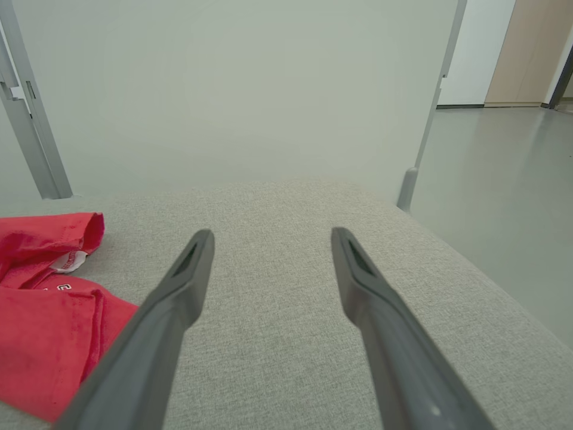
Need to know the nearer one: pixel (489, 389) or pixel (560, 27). Pixel (489, 389).
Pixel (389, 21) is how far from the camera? 71.1 cm.
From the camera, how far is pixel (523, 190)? 196.8 cm.
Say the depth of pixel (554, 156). 240.7 cm.
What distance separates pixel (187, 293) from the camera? 8.1 cm.
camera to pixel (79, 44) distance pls 53.8 cm.
